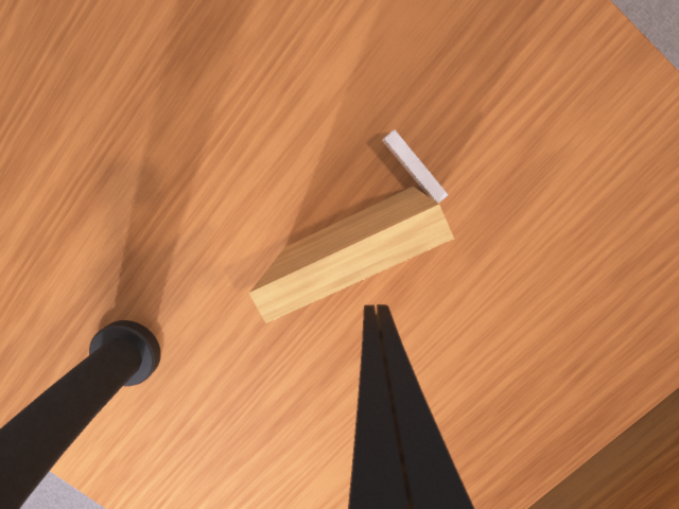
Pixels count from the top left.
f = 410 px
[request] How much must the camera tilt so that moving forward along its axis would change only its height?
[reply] 14 degrees
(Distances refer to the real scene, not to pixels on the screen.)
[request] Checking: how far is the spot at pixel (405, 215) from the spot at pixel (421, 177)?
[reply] 107 mm
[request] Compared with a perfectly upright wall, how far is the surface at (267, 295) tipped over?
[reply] 90 degrees
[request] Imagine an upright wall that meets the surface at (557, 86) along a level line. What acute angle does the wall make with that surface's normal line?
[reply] 0 degrees
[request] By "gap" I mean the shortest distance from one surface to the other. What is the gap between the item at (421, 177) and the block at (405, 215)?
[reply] 6 mm
